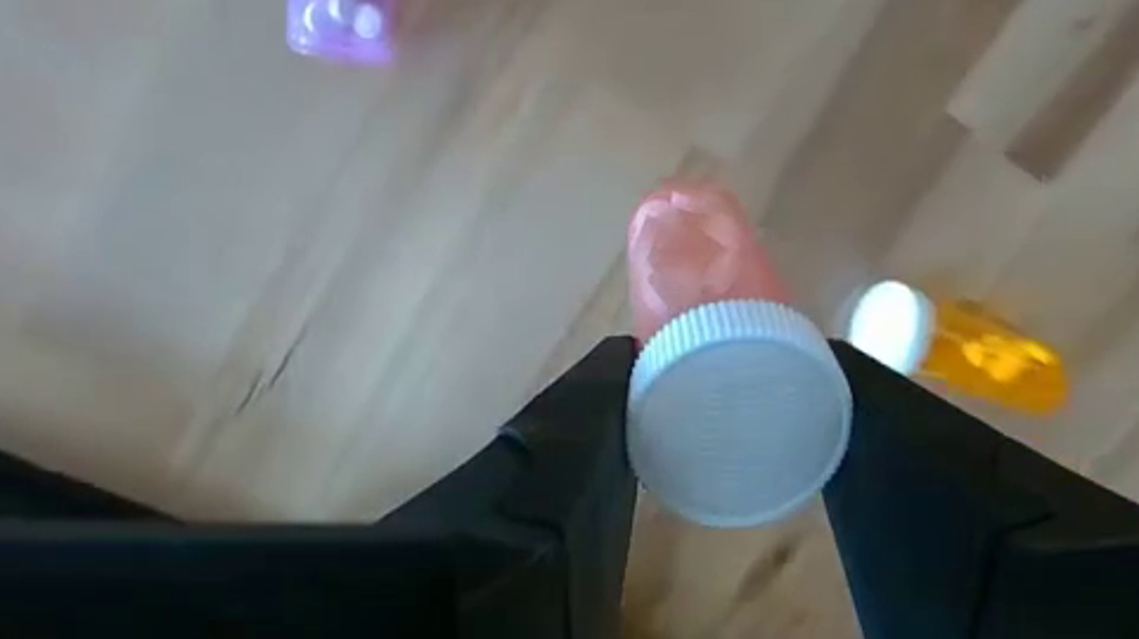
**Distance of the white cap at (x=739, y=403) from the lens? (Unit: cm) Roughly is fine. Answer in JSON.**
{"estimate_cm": 8}

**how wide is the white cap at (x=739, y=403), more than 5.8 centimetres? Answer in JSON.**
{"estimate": false}

